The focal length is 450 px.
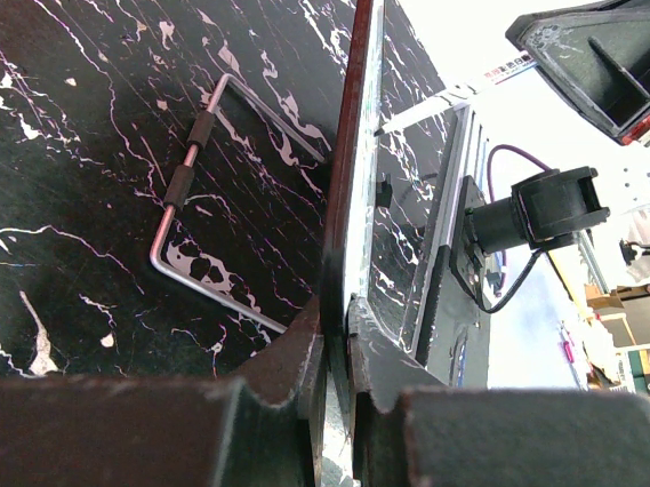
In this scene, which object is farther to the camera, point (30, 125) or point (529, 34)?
point (529, 34)

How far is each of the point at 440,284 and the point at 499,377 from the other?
16.2 centimetres

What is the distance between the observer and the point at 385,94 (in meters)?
0.506

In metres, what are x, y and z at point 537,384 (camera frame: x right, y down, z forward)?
(0.309, 0.205, 0.630)

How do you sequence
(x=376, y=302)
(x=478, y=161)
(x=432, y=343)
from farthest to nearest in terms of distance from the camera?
(x=478, y=161) → (x=432, y=343) → (x=376, y=302)

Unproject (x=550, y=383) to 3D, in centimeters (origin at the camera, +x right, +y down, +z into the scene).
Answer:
(35.2, 21.9, 67.7)

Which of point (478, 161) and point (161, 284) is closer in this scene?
point (161, 284)

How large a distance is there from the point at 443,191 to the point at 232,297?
0.386 m

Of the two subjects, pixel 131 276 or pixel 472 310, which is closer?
pixel 131 276

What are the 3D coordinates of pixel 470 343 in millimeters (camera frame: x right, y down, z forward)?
(160, 110, 483)

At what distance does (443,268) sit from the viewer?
1.578 feet

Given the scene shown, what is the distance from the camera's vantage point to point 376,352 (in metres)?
0.096

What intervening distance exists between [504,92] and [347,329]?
2.511ft

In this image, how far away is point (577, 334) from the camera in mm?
929

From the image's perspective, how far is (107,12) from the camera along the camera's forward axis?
24.6cm

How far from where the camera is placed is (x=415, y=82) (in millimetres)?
597

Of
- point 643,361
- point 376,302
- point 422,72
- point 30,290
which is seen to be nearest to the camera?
point 30,290

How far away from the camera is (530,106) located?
0.767 m

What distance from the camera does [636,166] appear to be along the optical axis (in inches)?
18.81

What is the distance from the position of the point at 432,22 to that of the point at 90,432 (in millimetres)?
773

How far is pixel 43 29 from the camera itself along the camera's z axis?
215mm

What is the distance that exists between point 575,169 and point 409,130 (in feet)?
0.619

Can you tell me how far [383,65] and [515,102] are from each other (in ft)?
1.175
